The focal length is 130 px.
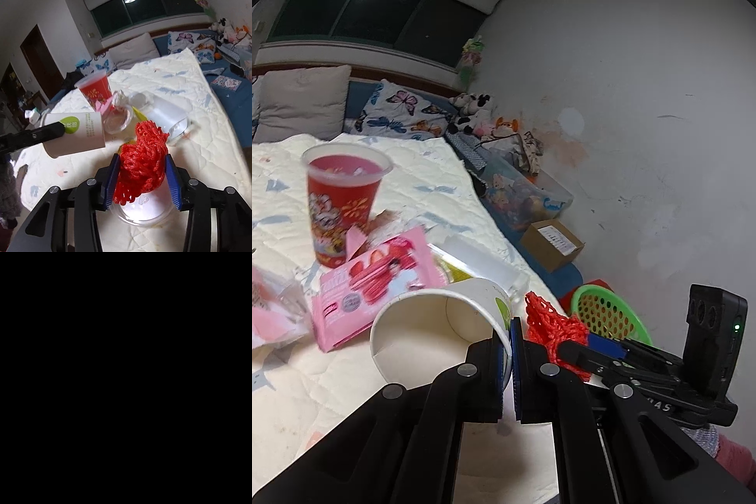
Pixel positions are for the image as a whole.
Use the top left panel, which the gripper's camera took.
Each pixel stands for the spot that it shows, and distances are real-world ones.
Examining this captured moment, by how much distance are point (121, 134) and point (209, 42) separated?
1.558 metres

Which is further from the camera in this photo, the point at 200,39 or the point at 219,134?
the point at 200,39

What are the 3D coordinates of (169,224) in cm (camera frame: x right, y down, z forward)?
(4.7, 12.0, 11.5)

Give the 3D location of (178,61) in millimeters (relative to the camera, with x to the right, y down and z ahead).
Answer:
(203, -259, 438)

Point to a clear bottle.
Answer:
(168, 116)

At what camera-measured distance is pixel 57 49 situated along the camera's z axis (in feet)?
5.984

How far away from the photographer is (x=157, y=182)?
108mm

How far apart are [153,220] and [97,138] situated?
12.9 centimetres

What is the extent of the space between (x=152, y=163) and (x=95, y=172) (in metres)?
0.150

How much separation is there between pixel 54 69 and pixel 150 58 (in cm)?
201.0

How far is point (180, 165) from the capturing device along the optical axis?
0.551 feet

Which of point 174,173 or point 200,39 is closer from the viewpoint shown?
point 174,173

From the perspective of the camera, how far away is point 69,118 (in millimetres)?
157

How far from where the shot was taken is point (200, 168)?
0.150 m

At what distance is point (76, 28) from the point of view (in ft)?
5.039

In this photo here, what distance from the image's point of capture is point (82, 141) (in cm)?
15.8

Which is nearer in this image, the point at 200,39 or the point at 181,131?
the point at 181,131

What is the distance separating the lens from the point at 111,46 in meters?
2.009

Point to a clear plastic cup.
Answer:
[144,207]

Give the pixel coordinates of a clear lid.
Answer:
(118, 121)
